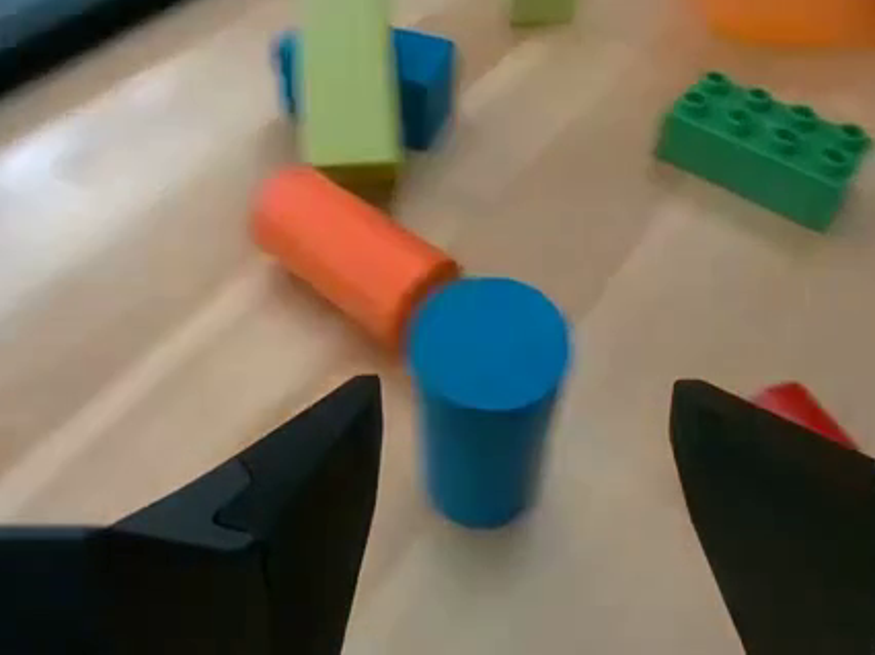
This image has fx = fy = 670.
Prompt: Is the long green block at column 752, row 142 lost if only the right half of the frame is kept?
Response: no

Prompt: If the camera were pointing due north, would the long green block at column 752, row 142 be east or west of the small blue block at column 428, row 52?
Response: east

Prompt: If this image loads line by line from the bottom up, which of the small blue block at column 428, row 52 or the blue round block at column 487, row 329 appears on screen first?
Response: the blue round block

